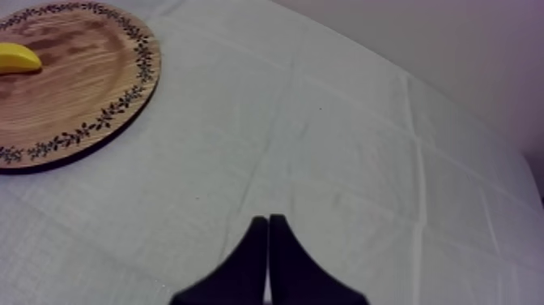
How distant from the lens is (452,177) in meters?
0.453

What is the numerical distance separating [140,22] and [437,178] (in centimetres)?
48.9

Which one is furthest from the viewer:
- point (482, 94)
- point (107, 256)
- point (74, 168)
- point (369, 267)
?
point (482, 94)

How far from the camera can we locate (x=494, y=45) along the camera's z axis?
53.5 cm

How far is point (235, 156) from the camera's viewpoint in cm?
32.2

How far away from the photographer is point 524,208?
20.20 inches

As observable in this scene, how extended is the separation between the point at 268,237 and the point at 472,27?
2.127ft

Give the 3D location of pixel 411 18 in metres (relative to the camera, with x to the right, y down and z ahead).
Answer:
(0.253, -0.263, 0.533)

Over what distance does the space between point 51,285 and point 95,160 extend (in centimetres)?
12.4

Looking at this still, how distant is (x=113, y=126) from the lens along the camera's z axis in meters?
0.273

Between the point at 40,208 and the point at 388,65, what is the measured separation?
60.2 centimetres

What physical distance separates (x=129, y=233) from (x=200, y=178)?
0.086 metres

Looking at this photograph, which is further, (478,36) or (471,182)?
(478,36)

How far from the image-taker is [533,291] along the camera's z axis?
381 millimetres

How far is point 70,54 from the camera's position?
0.314 m

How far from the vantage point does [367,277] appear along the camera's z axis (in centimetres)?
29.5

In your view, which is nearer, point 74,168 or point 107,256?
point 107,256

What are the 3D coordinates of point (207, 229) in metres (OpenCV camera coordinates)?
(-0.064, 0.066, 0.264)

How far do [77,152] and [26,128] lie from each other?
0.229 feet

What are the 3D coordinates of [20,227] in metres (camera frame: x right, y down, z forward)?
(-0.218, 0.062, 0.192)

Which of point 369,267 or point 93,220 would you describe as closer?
point 93,220

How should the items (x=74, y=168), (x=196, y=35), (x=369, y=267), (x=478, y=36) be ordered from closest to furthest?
(x=74, y=168) < (x=369, y=267) < (x=196, y=35) < (x=478, y=36)

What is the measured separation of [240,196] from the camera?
29.6 cm
